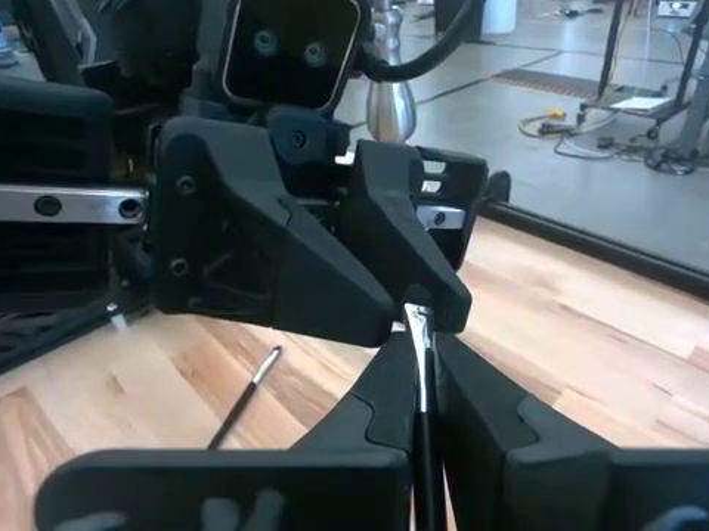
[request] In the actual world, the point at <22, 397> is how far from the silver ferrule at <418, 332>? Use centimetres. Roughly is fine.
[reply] About 44 centimetres, straight-line.
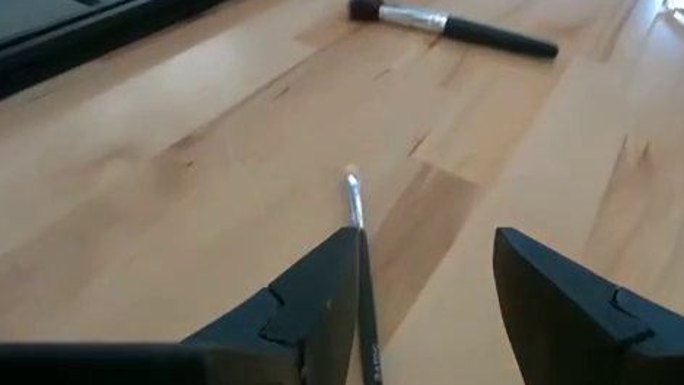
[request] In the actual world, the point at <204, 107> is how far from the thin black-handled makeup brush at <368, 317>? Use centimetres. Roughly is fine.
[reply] About 15 centimetres, straight-line.
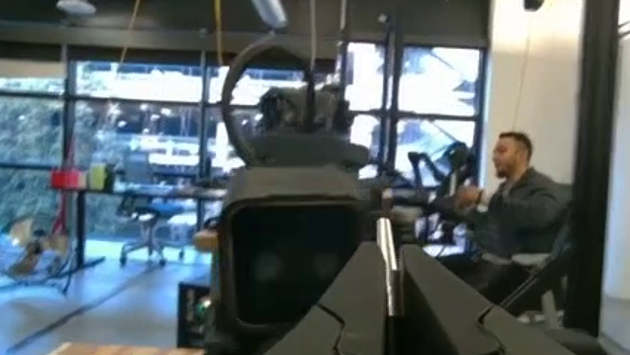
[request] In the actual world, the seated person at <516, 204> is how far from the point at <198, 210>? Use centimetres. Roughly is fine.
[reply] About 277 centimetres, straight-line.
